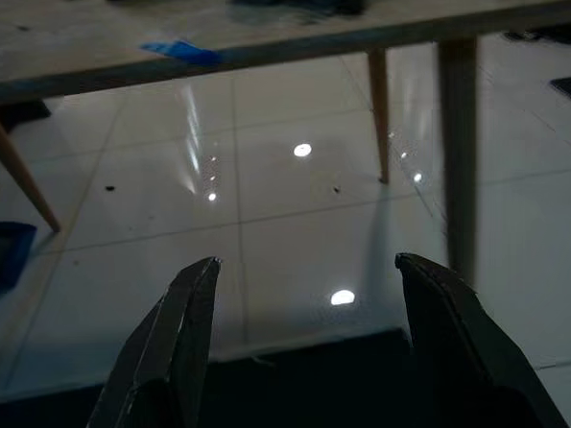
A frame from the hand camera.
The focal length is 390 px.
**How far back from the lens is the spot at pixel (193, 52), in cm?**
around 31.3 cm

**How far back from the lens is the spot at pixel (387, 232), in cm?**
around 108.6 cm

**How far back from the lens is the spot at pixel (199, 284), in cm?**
around 9.1 cm

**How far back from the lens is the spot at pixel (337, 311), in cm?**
around 92.6 cm

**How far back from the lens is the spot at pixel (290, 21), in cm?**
around 33.4 cm

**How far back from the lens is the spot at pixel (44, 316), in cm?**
around 101.4 cm

